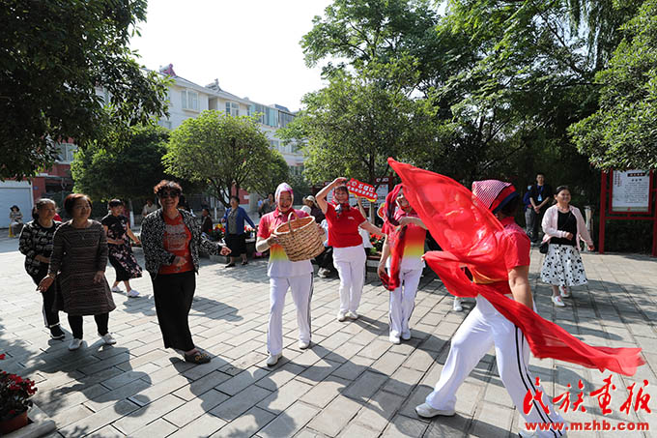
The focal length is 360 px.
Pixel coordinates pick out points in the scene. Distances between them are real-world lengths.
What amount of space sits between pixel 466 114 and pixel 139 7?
32.3ft

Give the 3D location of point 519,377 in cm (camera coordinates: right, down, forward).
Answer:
(127, 105, 235)

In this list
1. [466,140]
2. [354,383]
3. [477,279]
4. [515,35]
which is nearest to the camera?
[477,279]

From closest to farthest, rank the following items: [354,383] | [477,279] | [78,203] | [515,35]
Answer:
[477,279]
[354,383]
[78,203]
[515,35]

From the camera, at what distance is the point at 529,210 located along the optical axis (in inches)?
455

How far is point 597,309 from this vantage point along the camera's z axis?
5520 millimetres

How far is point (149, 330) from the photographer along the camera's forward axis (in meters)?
4.98

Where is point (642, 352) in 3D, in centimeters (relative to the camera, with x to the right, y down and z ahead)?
(358, 152, 404)

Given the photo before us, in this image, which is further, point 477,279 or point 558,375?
point 558,375

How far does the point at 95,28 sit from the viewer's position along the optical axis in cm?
359

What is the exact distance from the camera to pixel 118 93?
5.36 meters

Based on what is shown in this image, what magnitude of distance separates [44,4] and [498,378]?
535cm

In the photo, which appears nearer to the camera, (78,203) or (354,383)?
(354,383)

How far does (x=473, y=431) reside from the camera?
2.70 meters

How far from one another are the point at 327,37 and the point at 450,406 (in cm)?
1766

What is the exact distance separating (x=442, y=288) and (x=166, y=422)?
5.44 m

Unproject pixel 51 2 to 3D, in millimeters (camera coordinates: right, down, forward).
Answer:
(-2409, -1884, 3090)

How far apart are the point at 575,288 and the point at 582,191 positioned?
9664 mm

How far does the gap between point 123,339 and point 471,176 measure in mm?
15256

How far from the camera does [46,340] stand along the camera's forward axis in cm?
468

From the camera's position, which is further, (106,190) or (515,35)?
(106,190)

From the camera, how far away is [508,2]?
35.2ft

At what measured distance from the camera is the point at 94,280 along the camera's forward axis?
4.21m
